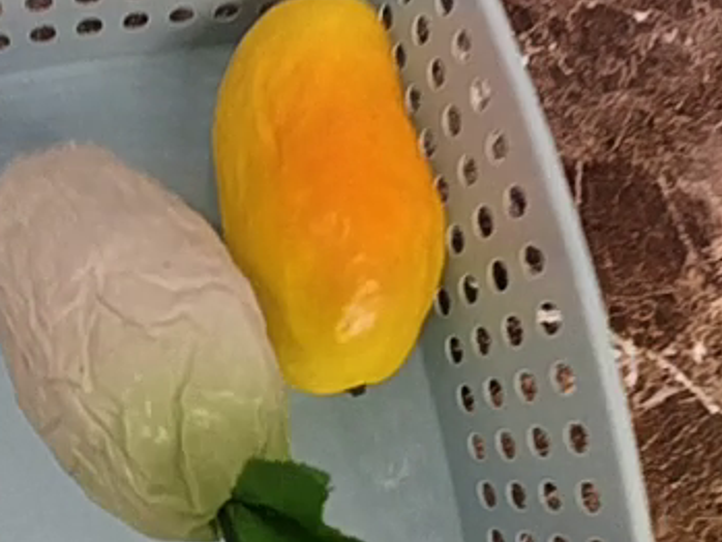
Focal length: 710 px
<question>Farther one, the point at 605,383 or the point at 536,13?</question>
<answer>point at 536,13</answer>
<question>From where this photo was taken, how far away is the point at 528,408 in mm? A rough figure will do.</question>
<answer>181</answer>
<question>does the point at 563,58 sit further than 200 mm away from the lens
Return a boolean.</question>
<answer>true</answer>
<question>What's the depth to the point at 3,11 in mm? A rough figure will do.</question>
<answer>177</answer>
<question>What's the depth to the point at 555,377 in mm? A rough figure will do.</question>
<answer>171</answer>
<question>how far away is the point at 609,476 from the camera in this shot
I need it in mm. A rough figure will do.</question>
<answer>155</answer>
<question>How long would a straight line from the point at 563,58 to the point at 555,377 be in mm? A rough figure will do.</question>
<answer>176</answer>
<question>Calculate the distance from the point at 3,11 to the point at 528,408. I need it in mm. A rough figure will do.</question>
<answer>184</answer>
